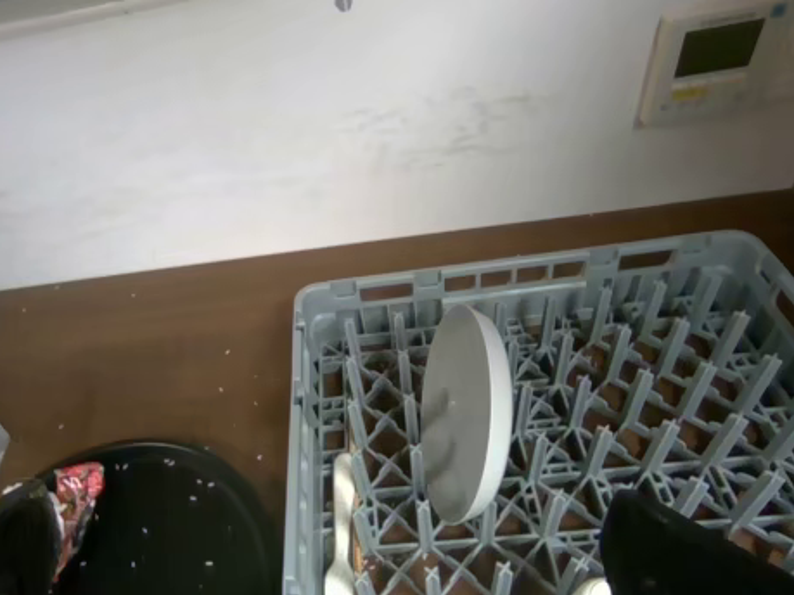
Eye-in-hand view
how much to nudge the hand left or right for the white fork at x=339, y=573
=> 1.4 centimeters to the right
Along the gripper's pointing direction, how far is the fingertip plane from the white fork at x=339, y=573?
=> 28.0 centimeters
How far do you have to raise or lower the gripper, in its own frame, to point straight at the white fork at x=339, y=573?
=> 34.4 centimeters down
